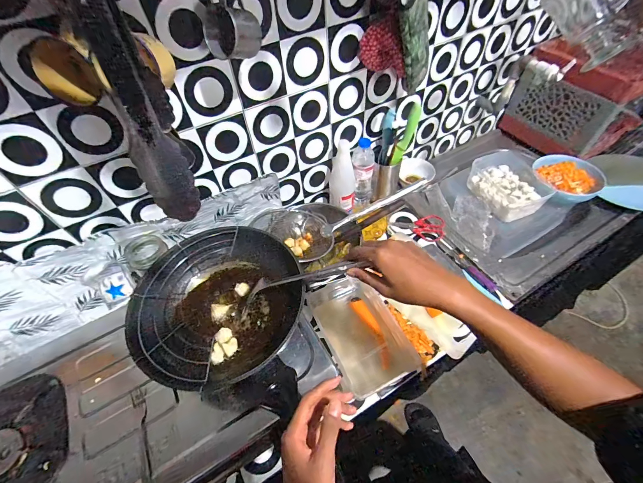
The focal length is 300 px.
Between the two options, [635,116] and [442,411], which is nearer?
[635,116]

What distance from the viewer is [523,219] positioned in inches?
32.86

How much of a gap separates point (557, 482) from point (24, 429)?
1646 mm

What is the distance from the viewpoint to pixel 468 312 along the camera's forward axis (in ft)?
1.153

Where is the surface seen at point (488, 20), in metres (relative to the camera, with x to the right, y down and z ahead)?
(0.425, -0.563, 0.766)

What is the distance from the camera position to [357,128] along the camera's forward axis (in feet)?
2.604

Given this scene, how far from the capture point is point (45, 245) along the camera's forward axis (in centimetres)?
58.9

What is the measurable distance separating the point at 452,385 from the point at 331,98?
1.337 meters

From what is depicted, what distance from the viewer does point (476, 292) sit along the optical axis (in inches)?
14.38

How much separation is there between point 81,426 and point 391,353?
1.971 ft

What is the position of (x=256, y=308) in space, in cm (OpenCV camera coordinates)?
(-13.1, 13.4, 60.2)

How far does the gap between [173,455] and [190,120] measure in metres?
0.593

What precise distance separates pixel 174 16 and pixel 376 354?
72.0cm

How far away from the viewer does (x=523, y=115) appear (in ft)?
3.504

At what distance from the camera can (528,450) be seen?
1.208 metres

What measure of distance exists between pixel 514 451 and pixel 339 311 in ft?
3.742

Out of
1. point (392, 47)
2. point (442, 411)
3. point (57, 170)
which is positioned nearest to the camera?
point (57, 170)

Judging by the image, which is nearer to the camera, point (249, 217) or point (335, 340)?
point (335, 340)

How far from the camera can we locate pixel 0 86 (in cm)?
41.6

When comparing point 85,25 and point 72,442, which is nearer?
point 85,25

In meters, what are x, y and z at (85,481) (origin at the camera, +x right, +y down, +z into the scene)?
(-0.378, 0.384, 0.481)

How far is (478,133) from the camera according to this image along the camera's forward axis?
44.41 inches

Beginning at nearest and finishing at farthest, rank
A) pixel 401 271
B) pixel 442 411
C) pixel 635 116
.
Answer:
pixel 401 271 < pixel 635 116 < pixel 442 411
